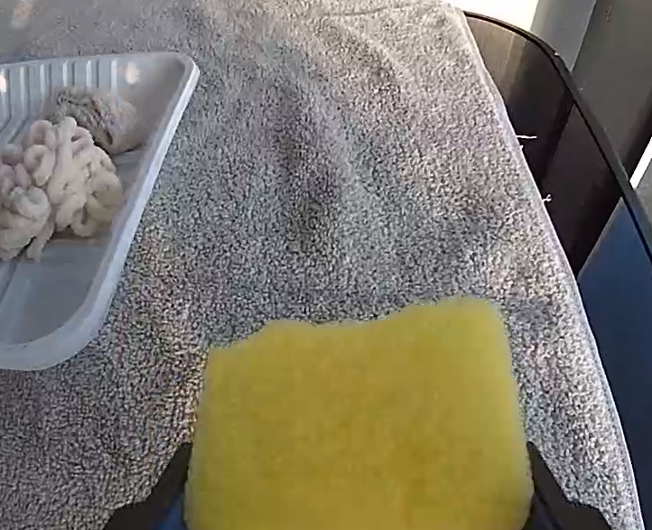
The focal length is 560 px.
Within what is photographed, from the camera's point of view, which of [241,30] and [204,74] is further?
[241,30]

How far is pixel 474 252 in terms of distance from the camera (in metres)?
0.227

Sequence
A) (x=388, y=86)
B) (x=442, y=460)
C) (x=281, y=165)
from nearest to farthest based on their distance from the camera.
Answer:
(x=442, y=460) < (x=281, y=165) < (x=388, y=86)

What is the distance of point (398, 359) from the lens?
109 mm

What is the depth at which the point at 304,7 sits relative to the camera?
0.404m

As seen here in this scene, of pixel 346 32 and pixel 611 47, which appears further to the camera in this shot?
pixel 611 47

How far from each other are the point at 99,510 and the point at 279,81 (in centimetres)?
25.2

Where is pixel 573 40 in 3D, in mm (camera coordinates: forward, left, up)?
(527, -265, 251)

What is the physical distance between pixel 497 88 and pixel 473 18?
130 mm

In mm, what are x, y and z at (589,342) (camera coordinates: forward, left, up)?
(204, -106, -30)

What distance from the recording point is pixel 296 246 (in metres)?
0.224

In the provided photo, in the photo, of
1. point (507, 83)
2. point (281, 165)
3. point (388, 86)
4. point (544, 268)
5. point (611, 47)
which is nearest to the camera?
point (544, 268)

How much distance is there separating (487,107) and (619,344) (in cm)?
16.8

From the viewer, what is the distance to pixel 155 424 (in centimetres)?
17.0

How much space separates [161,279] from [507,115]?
234 millimetres

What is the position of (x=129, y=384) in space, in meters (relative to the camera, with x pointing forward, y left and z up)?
(0.179, 0.068, -0.040)

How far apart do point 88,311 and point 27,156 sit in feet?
0.261

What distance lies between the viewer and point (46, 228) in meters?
0.202

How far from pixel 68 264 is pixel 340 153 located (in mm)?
135

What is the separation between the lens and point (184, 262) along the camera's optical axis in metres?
0.218

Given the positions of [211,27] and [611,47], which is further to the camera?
[611,47]

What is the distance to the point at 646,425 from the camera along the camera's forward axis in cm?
18.3

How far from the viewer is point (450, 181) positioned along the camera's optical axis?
0.264m
